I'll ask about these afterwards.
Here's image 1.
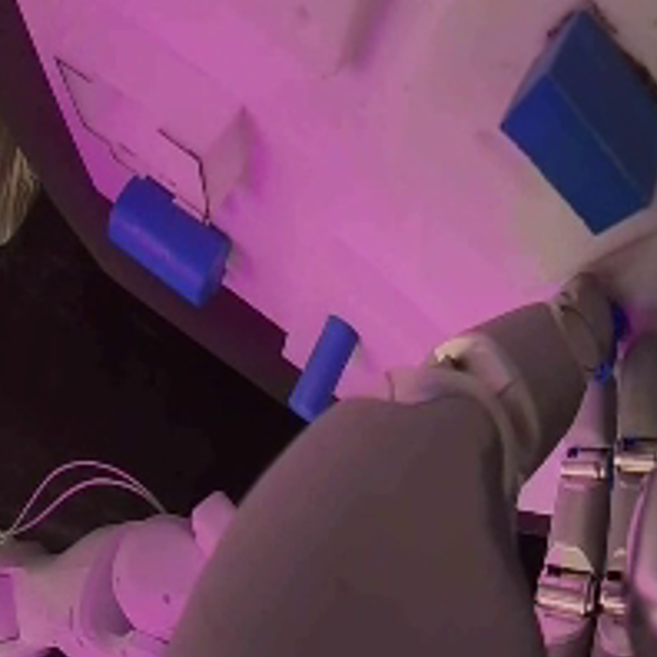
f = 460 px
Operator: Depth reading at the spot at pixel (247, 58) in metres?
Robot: 0.127
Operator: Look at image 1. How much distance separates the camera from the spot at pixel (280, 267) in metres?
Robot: 0.229
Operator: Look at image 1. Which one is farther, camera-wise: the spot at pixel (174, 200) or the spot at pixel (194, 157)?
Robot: spot at pixel (174, 200)
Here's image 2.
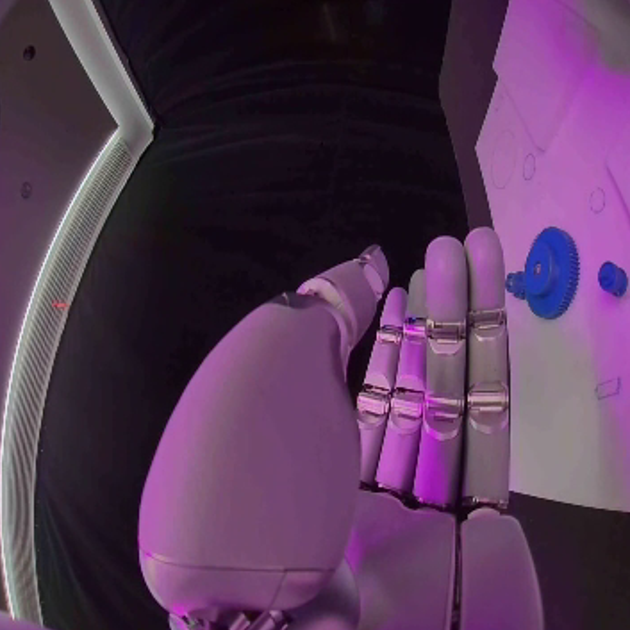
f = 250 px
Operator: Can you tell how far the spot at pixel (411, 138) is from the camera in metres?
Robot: 0.804
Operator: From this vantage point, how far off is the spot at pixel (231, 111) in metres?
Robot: 1.078
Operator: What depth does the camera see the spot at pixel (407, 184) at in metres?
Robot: 0.745
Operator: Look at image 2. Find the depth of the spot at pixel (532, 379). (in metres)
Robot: 0.159
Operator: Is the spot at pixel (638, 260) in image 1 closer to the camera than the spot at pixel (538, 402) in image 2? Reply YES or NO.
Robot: YES.
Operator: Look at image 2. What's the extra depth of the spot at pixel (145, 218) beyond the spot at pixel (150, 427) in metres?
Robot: 0.352
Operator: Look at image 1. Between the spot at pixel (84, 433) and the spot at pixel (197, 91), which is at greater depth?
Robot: spot at pixel (84, 433)
